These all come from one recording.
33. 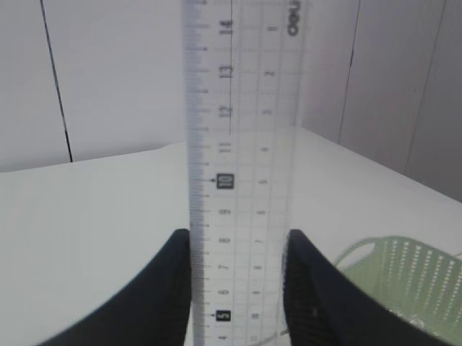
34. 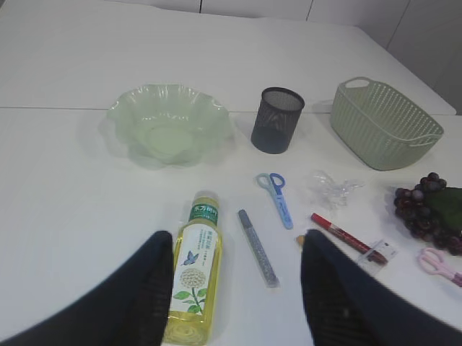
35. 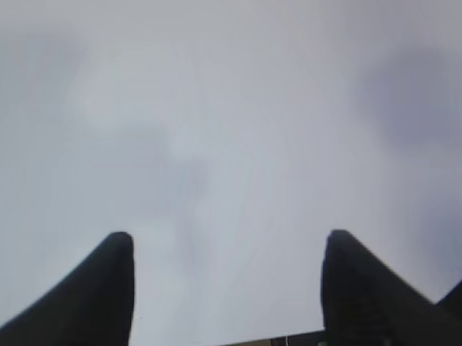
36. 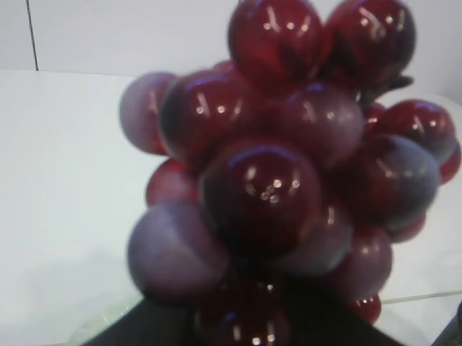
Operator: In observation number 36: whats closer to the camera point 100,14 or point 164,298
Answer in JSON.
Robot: {"answer": "point 164,298"}
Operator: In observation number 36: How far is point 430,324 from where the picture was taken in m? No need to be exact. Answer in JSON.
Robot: {"answer_m": 0.37}
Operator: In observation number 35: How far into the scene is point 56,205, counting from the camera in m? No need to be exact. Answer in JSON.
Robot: {"answer_m": 0.33}
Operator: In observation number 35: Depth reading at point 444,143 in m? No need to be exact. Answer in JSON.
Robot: {"answer_m": 0.32}
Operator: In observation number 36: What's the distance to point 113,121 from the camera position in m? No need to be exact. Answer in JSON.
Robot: {"answer_m": 0.61}
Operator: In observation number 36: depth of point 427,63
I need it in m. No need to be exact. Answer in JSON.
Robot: {"answer_m": 0.91}
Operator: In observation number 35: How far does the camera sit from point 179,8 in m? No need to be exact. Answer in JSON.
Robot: {"answer_m": 0.33}
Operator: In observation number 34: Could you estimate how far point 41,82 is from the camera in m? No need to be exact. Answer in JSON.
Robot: {"answer_m": 0.74}
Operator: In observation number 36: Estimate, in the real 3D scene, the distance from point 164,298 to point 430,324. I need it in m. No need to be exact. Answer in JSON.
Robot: {"answer_m": 0.39}
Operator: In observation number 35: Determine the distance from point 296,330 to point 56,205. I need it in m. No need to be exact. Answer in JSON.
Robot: {"answer_m": 0.17}
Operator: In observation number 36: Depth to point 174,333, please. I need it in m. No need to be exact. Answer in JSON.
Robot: {"answer_m": 0.07}
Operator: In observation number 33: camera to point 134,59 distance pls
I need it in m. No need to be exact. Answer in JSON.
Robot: {"answer_m": 0.79}
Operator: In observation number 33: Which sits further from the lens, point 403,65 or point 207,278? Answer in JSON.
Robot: {"answer": "point 403,65"}
